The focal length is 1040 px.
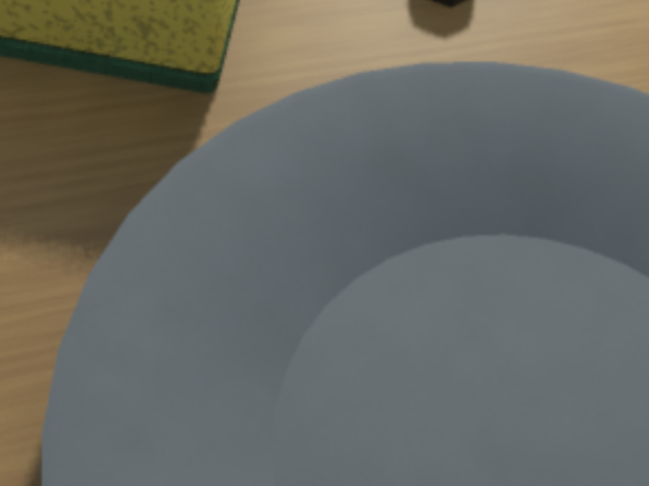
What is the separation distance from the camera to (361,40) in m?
0.27

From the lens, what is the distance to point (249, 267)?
21.5 centimetres

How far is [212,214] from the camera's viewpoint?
0.22 meters

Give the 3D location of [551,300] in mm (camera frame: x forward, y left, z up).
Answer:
(228, -50, -13)

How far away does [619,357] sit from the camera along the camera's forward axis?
22.1cm

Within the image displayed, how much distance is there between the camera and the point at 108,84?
0.25 metres

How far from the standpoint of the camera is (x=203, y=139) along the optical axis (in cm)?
24.7

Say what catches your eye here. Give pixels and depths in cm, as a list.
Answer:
- plate (546, 451): 20.6 cm

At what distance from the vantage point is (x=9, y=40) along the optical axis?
0.25m

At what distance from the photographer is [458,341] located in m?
0.22
